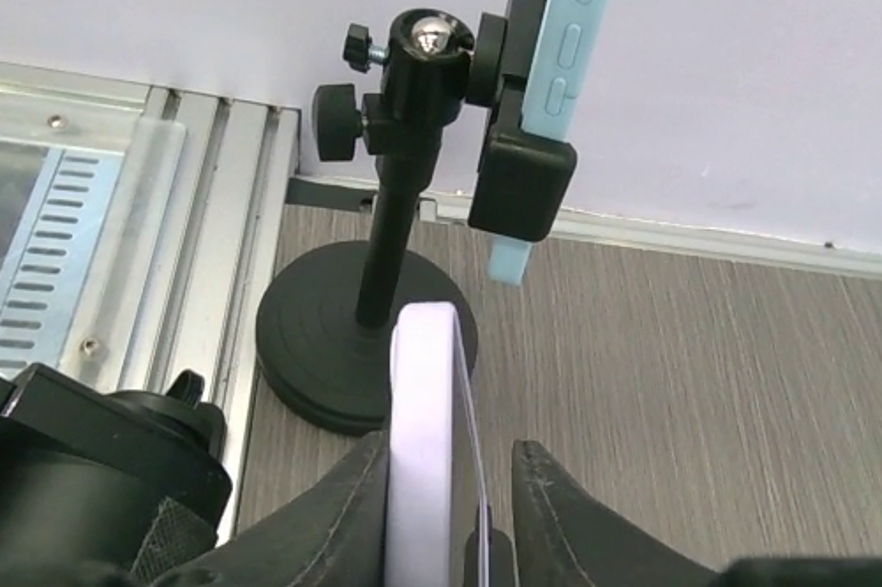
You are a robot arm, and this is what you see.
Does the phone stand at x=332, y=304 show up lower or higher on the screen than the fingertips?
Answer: higher
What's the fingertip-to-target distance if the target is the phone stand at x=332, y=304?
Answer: 21.1 cm
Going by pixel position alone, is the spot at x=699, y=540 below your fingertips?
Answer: yes
